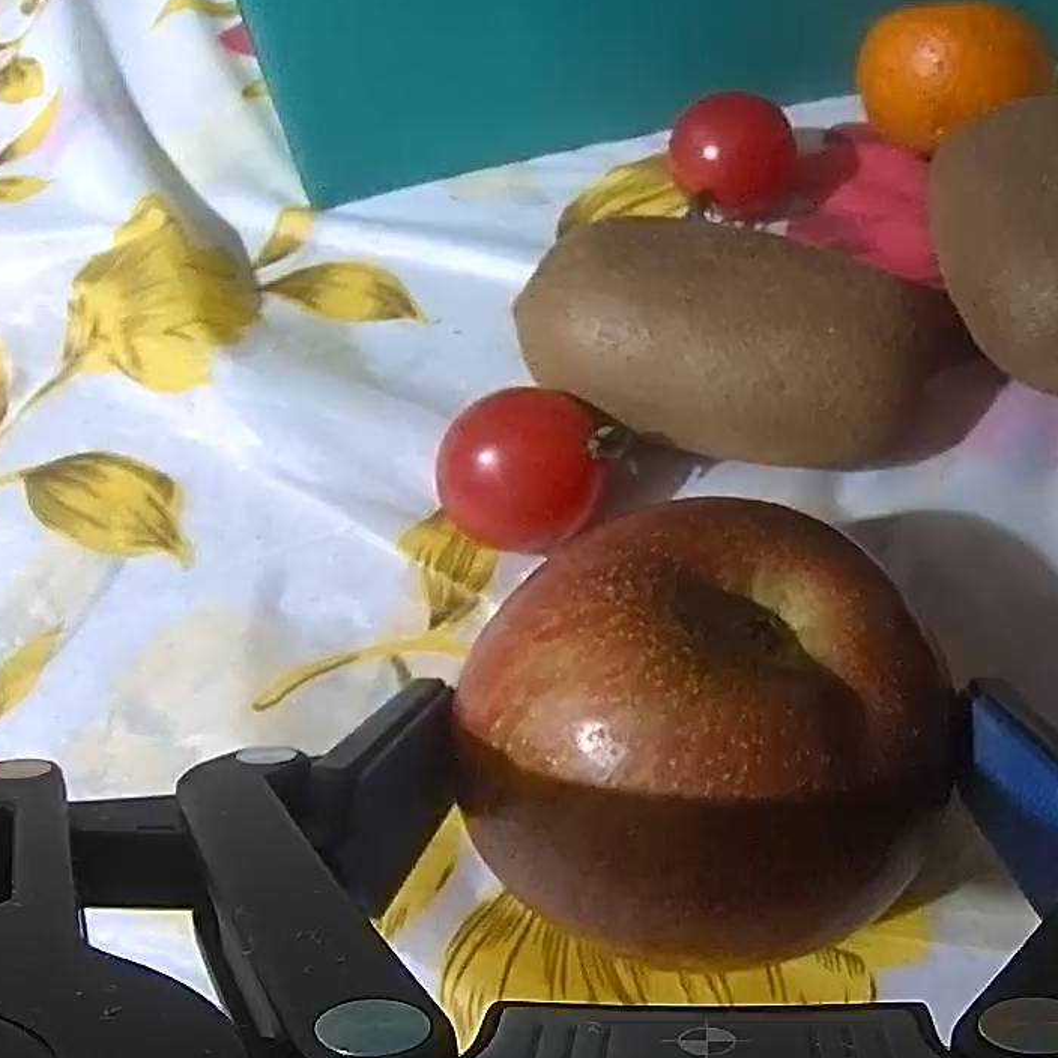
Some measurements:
- How wide must the gripper open to fit around the red apple at (702, 716)? Reply in plain English.
- Looks like 2.4 in.
- From the camera, how far is the red cherry tomato at (737, 154)? Reply in plain English.
- Approximately 9.1 in.
- For this image, determine the depth of the red apple at (702, 716). Reply in plain English.
- It's roughly 4.8 in from the lens.
